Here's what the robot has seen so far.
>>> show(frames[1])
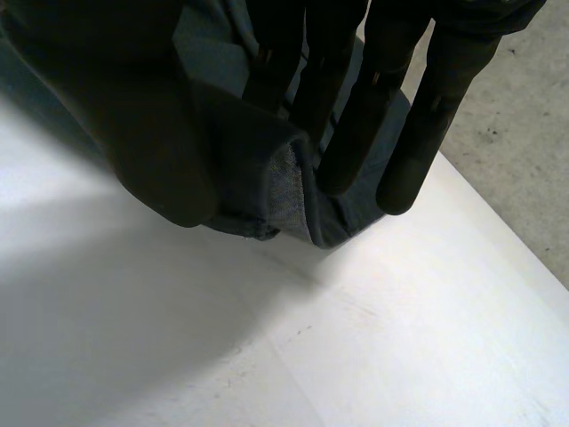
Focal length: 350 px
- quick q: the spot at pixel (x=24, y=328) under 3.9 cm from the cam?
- No
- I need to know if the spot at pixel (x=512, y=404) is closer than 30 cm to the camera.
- Yes
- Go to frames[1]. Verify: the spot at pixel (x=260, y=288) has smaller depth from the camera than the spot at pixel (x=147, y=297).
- No
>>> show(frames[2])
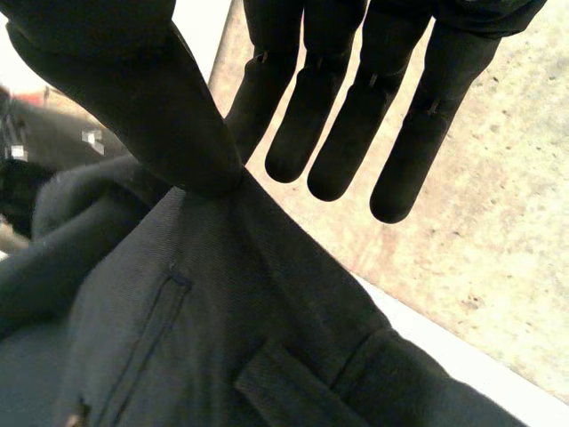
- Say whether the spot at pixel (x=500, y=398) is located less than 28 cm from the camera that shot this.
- No
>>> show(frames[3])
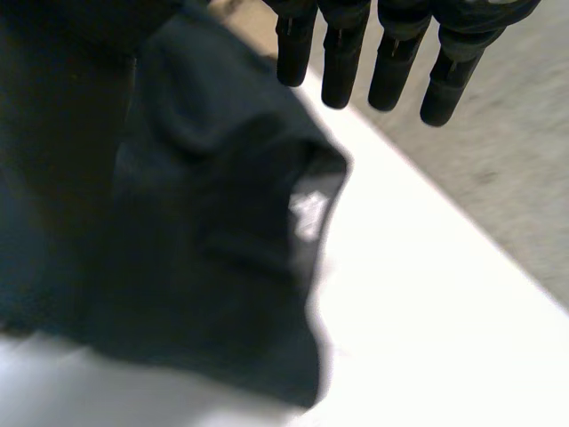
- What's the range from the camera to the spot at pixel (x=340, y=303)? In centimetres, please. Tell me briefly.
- Estimated at 26.7 cm.
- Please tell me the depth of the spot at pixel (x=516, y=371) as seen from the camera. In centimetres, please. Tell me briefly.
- 33.5 cm, roughly.
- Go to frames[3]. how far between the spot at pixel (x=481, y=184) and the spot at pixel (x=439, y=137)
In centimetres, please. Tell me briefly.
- About 11.0 cm, straight-line.
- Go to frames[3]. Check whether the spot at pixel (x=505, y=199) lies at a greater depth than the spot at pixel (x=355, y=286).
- Yes
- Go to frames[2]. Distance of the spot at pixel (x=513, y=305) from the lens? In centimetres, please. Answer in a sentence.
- I'd say 57.1 cm.
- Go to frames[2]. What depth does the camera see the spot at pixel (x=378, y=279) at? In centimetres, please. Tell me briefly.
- Estimated at 69.9 cm.
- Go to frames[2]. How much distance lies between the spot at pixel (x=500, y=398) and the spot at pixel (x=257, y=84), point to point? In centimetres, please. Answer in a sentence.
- It comes to 56.6 cm.
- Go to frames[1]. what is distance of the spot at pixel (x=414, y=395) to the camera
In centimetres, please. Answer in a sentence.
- The camera is 17.0 cm from the spot at pixel (x=414, y=395).
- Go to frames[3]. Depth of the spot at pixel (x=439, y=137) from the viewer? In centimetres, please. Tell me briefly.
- 63.5 cm from the camera.
